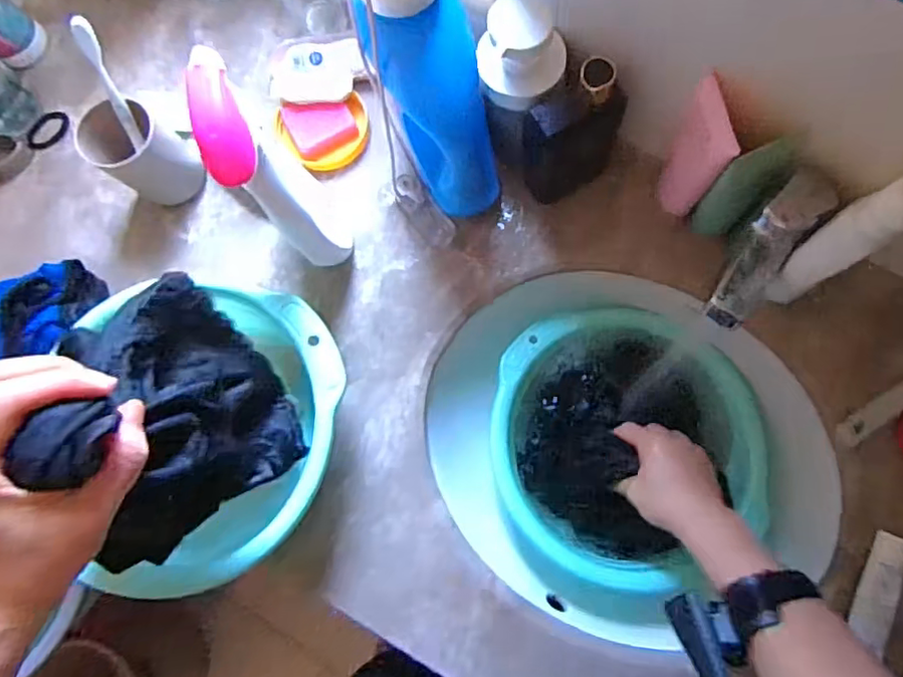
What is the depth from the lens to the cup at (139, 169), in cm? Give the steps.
Edges: (87, 110), (198, 197)
Real size parallel to the image plane ≈ 14.0 cm
Size in the image = √((198 - 87)² + (197 - 110)²) = 141 px
Focal length ≈ 600 px
Depth = focal length · real size / size in the image = 600 · 14.0 / 141 = 59.6 cm
